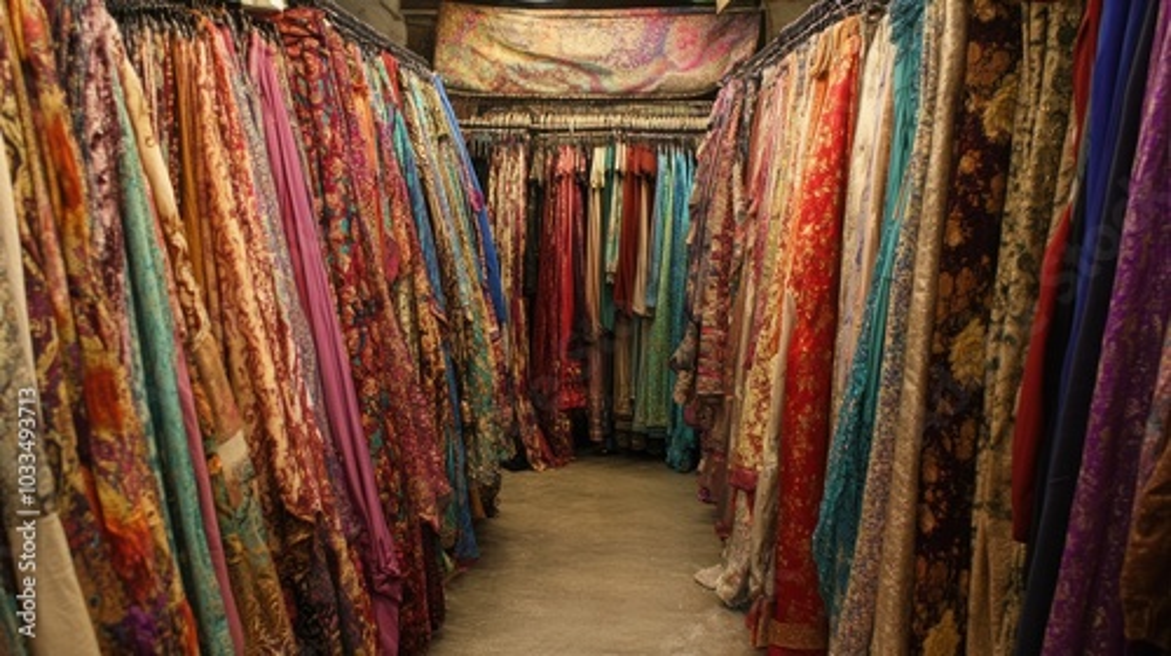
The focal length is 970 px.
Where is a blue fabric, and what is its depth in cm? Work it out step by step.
Pixel: (678, 315)
Endpoints: (680, 151), (680, 469)
Apparent span = 469 - 151 = 318 px
True span ~ 152.1 cm
Distance from the camera = focal length * true span / apparent span = 970 * 152.1 / 318 = 464.0 cm
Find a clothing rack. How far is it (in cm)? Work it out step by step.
Pixel: (586, 123)
Endpoints: (460, 123), (706, 125)
Apparent span = sqrt((706 - 460)**2 + (125 - 123)**2) = 246 px
True span ~ 120.8 cm
Distance from the camera = focal length * true span / apparent span = 970 * 120.8 / 246 = 476.3 cm
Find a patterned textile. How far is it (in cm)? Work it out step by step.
Pixel: (514, 287)
Endpoints: (504, 144), (549, 465)
Apparent span = sqrt((549 - 504)**2 + (465 - 144)**2) = 324 px
True span ~ 154.9 cm
Distance from the camera = focal length * true span / apparent span = 970 * 154.9 / 324 = 463.7 cm
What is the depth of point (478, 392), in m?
3.306
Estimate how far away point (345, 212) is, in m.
2.597
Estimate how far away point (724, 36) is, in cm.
454.2
